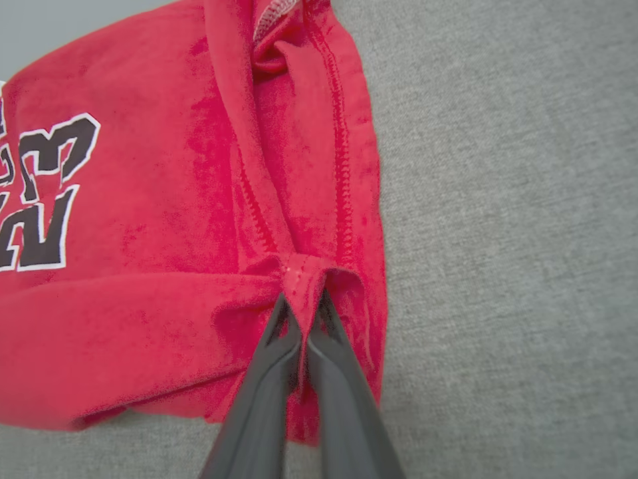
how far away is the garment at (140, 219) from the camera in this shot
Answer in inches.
Around 5.2in.

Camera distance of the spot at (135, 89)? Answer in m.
I'd estimate 0.155m.

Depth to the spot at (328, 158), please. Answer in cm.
12.6cm, roughly.

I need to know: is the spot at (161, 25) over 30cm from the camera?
Nope

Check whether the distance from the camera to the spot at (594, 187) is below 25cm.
Yep

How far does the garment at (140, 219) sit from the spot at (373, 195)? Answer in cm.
It's about 9.4cm.

